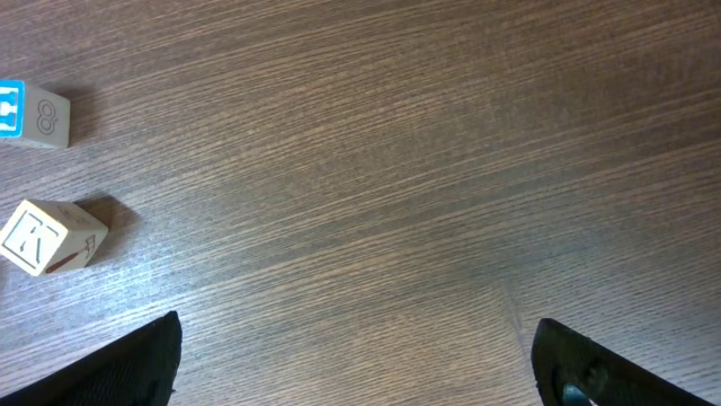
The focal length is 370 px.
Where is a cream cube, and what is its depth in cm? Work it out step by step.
Position in the image: (53, 235)
Edge pixels: (27, 270), (74, 204)
Span in pixels = √((74 - 27)² + (270 - 204)²) = 81 px
Physical span ≈ 4.2 cm
Distance from the camera = focal length · physical span / span in pixels = 370 · 4.2 / 81 = 19.2 cm
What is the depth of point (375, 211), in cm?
21.4
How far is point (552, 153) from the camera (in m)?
0.215
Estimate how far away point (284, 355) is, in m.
0.209
